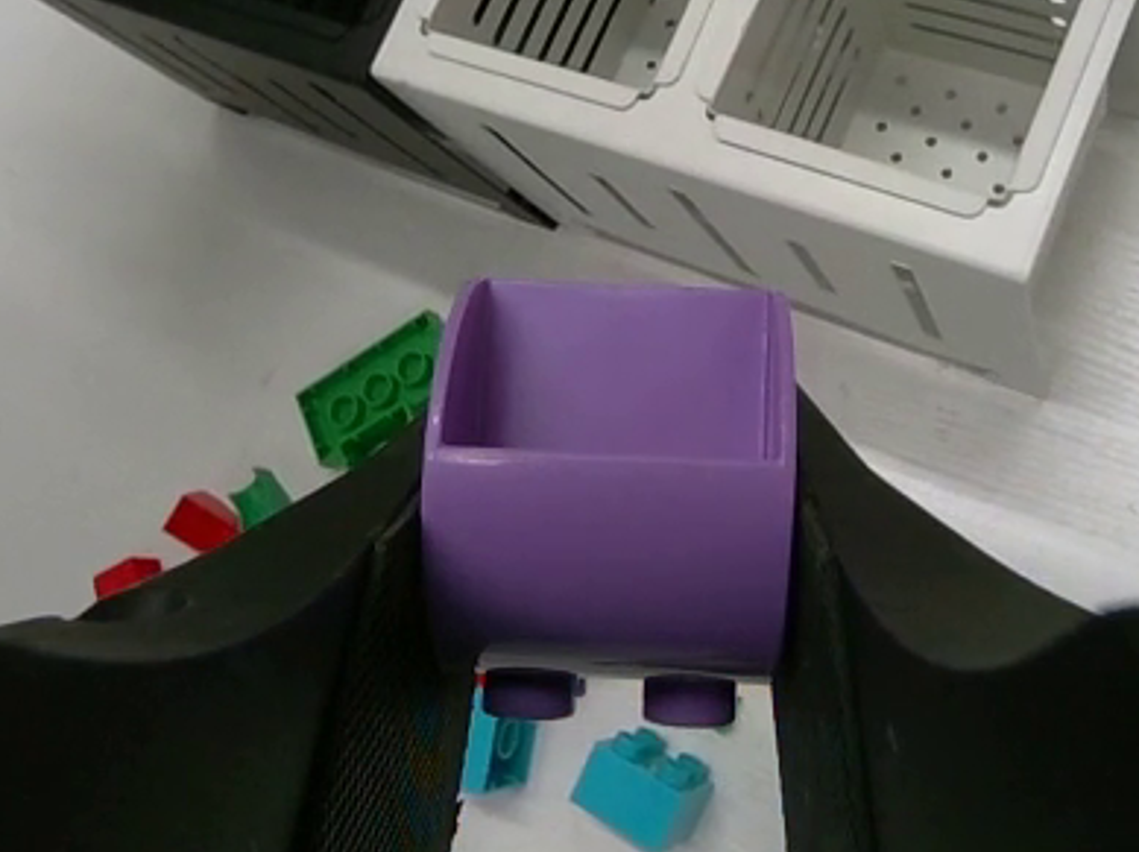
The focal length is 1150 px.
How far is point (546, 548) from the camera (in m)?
0.104
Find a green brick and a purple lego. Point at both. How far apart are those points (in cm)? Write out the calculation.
Green brick: pixel (370, 396), depth: about 43.3 cm
Purple lego: pixel (610, 426), depth: about 11.5 cm
Difference across the image: about 11.5 cm
Depth difference = 43.3 - 11.5 = 31.8 cm
Total distance = sqrt(difference across the image^2 + depth difference^2) = sqrt(11.5^2 + 31.8^2) = 33.8 cm
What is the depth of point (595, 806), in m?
0.340
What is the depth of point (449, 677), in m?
0.109
